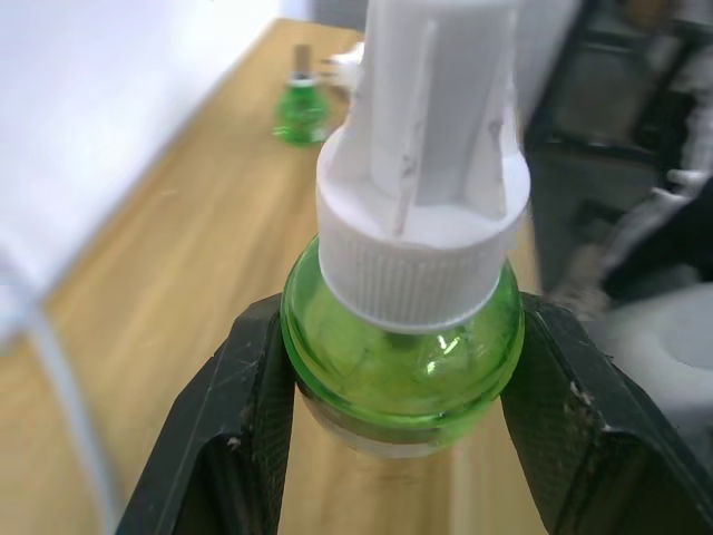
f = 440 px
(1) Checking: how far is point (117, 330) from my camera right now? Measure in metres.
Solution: ~0.242 metres.
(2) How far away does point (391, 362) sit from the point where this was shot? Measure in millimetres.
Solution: ~66 millimetres.
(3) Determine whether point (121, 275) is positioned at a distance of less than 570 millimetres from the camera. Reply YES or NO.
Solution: YES.
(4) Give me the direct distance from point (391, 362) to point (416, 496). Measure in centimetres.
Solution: ~16.0 centimetres.
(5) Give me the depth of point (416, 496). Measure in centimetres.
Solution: ~19.7 centimetres.
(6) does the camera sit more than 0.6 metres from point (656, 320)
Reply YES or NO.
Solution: NO.
